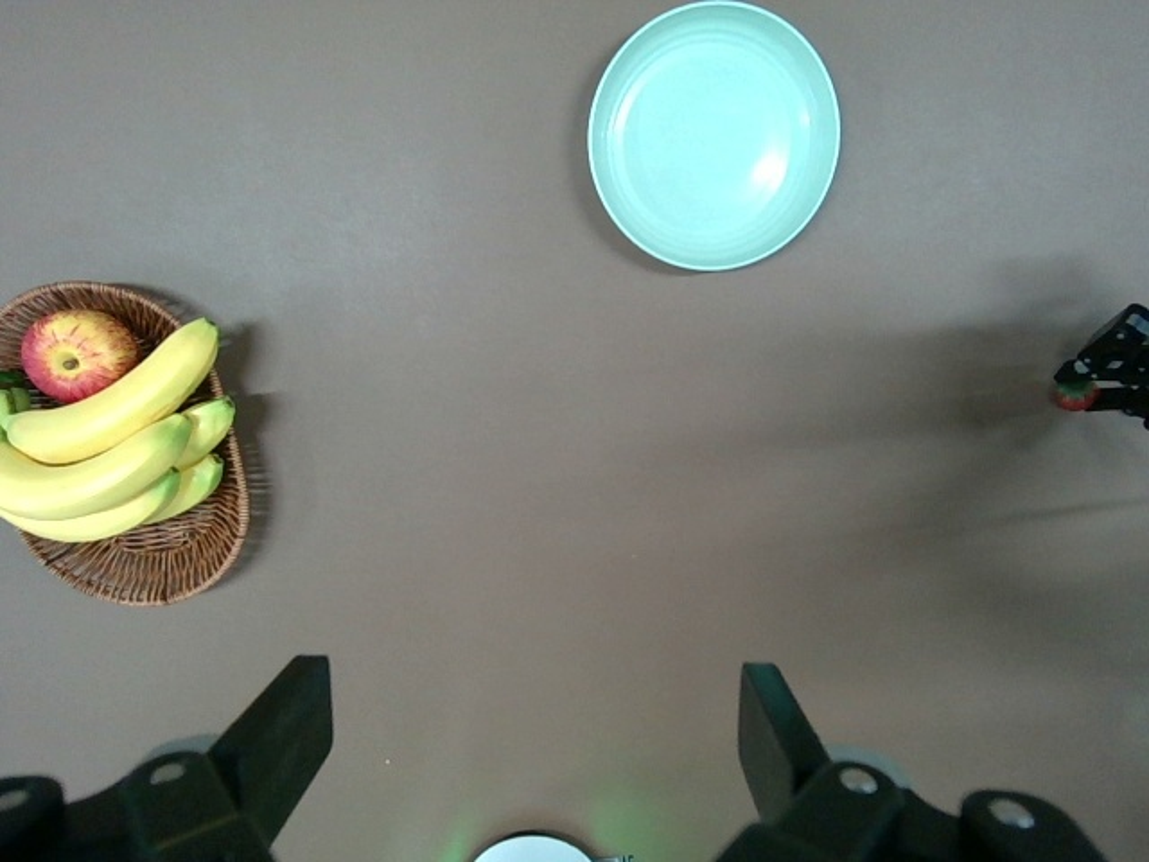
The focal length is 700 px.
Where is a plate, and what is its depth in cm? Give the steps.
Position in the image: (715, 121)
Endpoints: (587, 135), (839, 135)
Span in pixels = 839 - 587 = 252 px
Physical span ≈ 19.9 cm
Depth = focal length · physical span / span in pixels = 700 · 19.9 / 252 = 55.3 cm
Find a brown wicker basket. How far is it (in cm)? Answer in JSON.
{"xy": [157, 564], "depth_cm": 61.7}
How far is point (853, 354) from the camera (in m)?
0.61
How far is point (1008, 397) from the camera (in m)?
0.62
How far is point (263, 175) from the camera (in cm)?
55.9
